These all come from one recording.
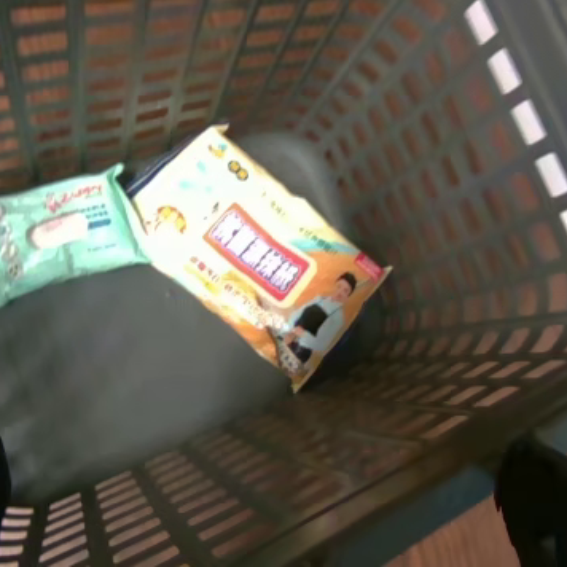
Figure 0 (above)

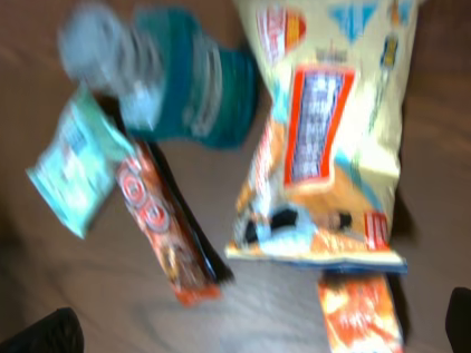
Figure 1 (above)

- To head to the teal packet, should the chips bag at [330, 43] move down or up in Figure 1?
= down
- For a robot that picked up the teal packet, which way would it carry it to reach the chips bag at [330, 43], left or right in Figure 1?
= right
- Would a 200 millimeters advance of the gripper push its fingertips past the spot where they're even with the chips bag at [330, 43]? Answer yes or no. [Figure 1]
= Yes
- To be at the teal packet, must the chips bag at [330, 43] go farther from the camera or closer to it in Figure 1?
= farther
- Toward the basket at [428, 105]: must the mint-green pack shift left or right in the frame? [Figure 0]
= right
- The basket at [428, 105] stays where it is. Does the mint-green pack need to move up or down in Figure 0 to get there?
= up
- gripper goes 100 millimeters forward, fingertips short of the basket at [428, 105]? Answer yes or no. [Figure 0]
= Yes
